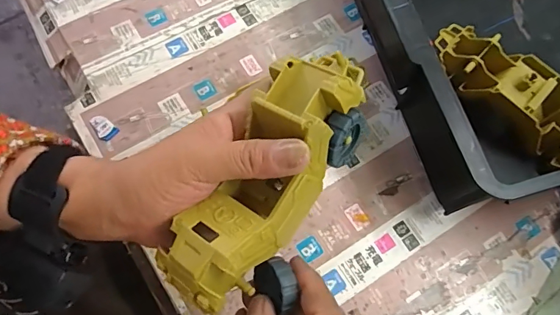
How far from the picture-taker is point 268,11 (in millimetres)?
472

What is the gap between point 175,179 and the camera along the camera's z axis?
0.235 metres

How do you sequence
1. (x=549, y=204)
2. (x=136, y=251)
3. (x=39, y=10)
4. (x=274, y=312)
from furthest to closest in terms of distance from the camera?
(x=39, y=10) → (x=549, y=204) → (x=136, y=251) → (x=274, y=312)

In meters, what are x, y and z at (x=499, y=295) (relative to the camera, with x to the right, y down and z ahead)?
(0.200, 0.126, 0.381)

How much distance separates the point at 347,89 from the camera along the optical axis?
0.243 meters

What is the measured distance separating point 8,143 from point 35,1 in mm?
292

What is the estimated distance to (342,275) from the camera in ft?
1.235

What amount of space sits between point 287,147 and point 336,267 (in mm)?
184

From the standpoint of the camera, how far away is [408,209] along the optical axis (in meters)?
0.404

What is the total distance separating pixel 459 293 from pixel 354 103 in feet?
0.766

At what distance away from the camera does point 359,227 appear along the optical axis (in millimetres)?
393

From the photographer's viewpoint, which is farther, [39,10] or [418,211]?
[39,10]

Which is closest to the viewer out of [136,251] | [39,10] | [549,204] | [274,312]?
[274,312]

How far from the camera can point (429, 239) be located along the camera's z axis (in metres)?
0.394

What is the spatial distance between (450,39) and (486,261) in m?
0.219

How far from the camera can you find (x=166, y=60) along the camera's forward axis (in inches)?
17.40

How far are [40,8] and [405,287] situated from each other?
476 millimetres

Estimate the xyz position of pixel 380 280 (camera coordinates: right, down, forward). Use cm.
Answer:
(9.1, 11.2, 37.7)

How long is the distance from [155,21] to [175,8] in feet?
0.089

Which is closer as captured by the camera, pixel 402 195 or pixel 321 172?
pixel 321 172

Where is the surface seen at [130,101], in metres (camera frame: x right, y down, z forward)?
(-0.151, -0.056, 0.422)

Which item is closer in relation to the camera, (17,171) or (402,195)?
(17,171)

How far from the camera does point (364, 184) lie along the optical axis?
409mm
